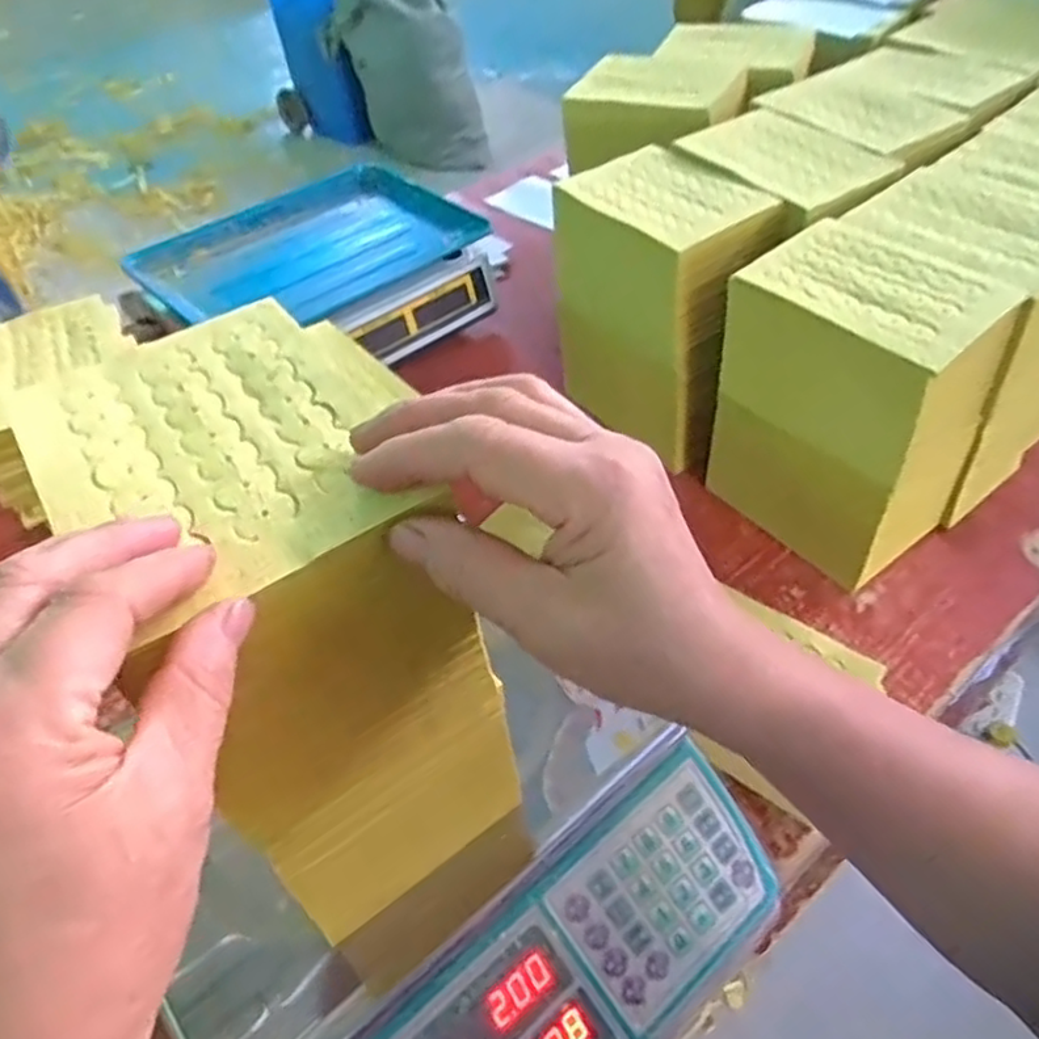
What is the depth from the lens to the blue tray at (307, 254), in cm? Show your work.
Opposite edges: (123, 266), (491, 229)
Physical size across the view ~ 39.8 cm
Apparent size = sqrt((491 - 123)**2 + (266 - 229)**2) = 370 px
Focal length ~ 790 px
Depth = focal length * physical size / apparent size = 790 * 39.8 / 370 = 85.0 cm
